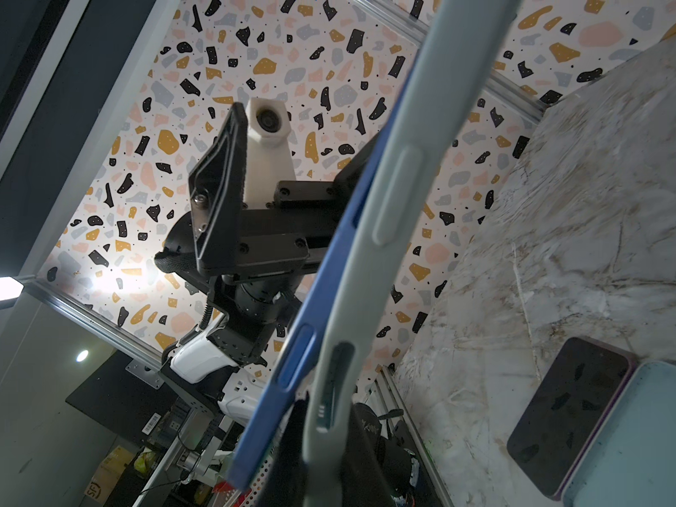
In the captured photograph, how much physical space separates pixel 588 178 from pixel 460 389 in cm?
36.5

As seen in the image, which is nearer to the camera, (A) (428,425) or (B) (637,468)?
(B) (637,468)

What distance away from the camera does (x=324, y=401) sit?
6.5 centimetres

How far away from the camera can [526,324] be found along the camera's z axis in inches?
16.53

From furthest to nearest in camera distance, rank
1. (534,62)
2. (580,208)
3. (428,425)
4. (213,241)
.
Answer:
(534,62)
(428,425)
(580,208)
(213,241)

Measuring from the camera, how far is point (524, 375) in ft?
1.245

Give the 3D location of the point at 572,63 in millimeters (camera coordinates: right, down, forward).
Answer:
(480, -367, 607)

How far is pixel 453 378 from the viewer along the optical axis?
500 millimetres

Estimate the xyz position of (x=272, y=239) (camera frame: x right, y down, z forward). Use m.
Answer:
(-0.044, -0.009, 0.185)

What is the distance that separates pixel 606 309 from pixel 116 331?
0.978 m

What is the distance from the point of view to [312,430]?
0.215 feet

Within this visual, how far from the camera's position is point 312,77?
751mm

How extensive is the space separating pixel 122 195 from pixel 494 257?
93.0 centimetres

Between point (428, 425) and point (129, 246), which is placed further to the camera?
point (129, 246)

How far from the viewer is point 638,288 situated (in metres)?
0.313

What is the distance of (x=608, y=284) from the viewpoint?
1.127 ft

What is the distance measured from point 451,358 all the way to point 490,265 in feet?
0.614

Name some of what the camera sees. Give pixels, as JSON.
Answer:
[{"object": "case wall", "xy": [399, 197]}]
